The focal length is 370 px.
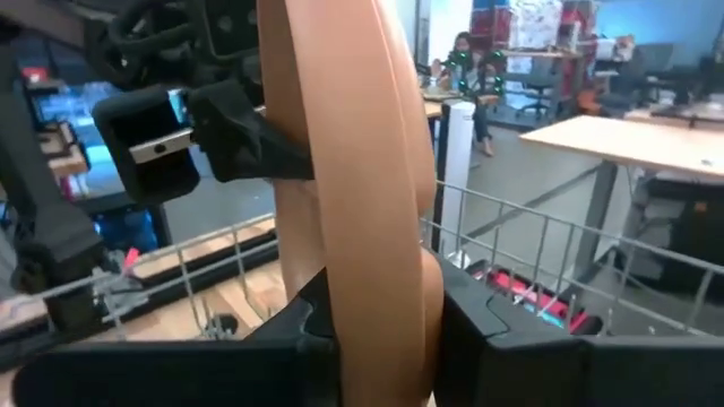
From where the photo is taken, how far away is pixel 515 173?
3.461 metres

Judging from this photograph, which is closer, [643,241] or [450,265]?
[450,265]

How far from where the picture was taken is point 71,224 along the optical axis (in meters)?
0.462

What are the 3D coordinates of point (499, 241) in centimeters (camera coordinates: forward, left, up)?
(234.0, -88.7, -26.0)

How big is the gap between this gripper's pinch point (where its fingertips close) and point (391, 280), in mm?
50

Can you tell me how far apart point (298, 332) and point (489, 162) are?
401.3 centimetres

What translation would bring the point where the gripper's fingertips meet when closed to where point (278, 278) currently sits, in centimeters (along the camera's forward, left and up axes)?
(53.1, 15.1, -11.7)

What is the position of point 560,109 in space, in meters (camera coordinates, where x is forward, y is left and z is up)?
(4.960, -2.718, 1.239)

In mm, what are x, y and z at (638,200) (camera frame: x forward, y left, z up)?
(1830, -1398, -1)

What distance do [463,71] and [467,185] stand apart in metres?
1.272

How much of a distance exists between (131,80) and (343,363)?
1.110 feet

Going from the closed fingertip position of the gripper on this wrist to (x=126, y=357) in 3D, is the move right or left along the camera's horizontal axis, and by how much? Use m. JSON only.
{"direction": "left", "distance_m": 0.033}

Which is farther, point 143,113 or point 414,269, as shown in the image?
point 143,113

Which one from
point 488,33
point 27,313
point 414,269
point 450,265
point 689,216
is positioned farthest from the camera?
point 488,33

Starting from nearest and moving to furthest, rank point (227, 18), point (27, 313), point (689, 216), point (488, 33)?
point (227, 18) → point (27, 313) → point (689, 216) → point (488, 33)

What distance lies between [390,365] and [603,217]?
6.926ft

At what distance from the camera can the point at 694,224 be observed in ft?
5.508

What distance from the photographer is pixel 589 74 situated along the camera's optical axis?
4735mm

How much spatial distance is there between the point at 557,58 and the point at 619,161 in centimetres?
418.4

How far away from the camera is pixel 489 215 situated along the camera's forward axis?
8.698ft

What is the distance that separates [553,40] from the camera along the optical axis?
190.17 inches

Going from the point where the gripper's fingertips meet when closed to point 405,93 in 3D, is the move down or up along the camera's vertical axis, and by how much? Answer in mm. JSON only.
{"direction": "up", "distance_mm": 37}

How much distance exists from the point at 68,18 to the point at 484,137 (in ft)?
13.237

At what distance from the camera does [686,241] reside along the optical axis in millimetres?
1718

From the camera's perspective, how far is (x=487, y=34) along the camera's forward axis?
437.0 centimetres

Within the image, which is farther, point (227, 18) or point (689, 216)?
point (689, 216)

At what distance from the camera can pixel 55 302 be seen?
18.88 inches
